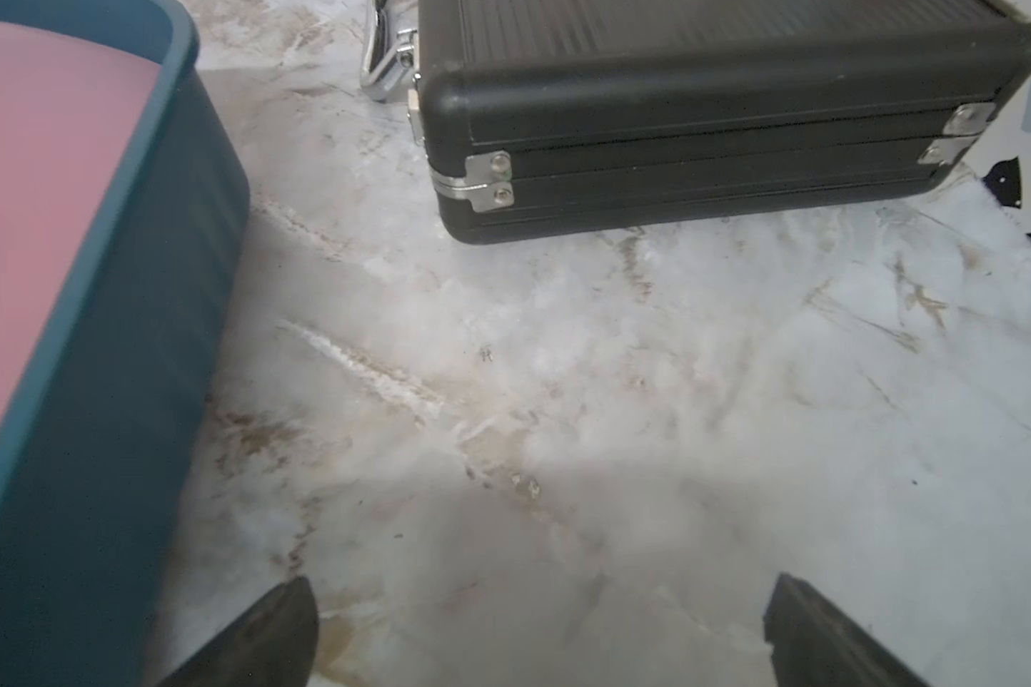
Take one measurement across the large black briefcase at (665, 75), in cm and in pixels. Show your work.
Real size ≈ 25.7 cm
Edge pixels: (361, 75), (1028, 75)
Size in the image = 1028 - 361 = 667 px
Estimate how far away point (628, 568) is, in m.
0.132
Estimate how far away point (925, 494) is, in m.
0.144
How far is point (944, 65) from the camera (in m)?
0.154
